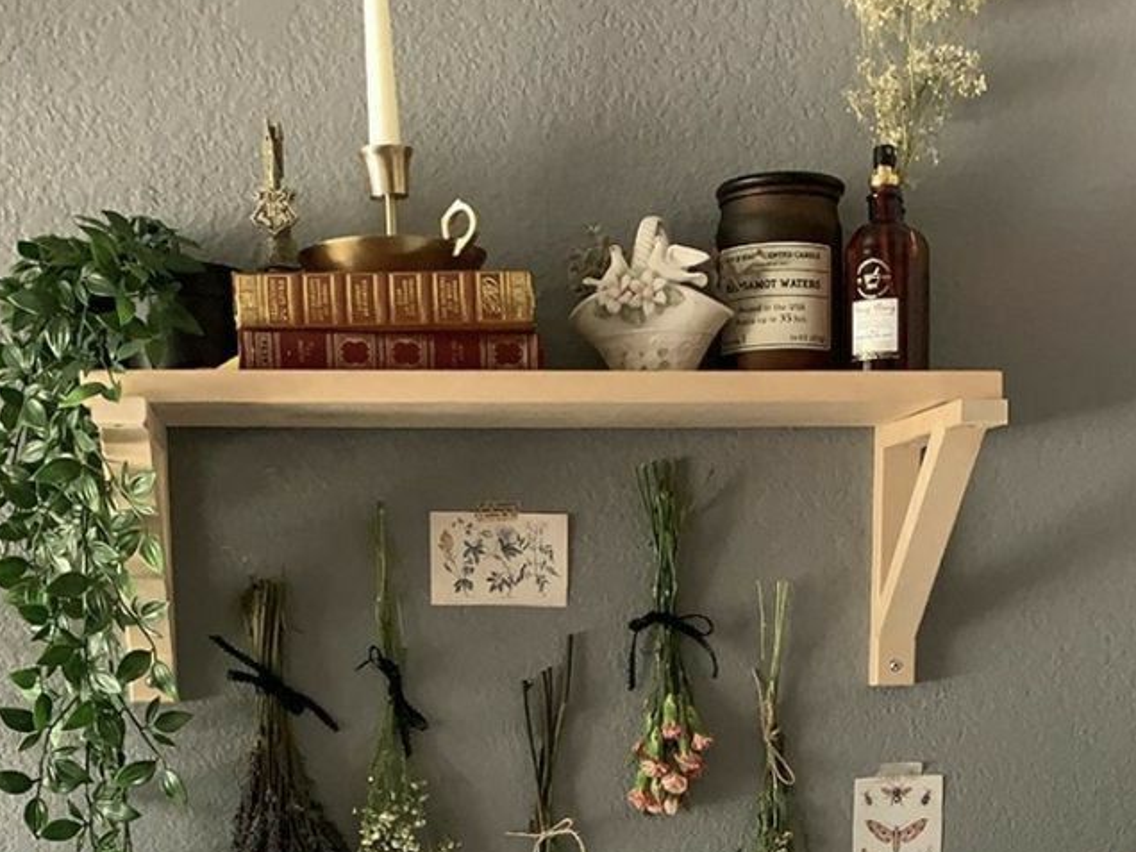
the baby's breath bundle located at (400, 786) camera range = 192 cm
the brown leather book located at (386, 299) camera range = 175 cm
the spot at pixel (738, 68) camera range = 193 cm
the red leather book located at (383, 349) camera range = 175 cm
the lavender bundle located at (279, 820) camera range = 189 cm
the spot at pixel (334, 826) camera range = 192 cm
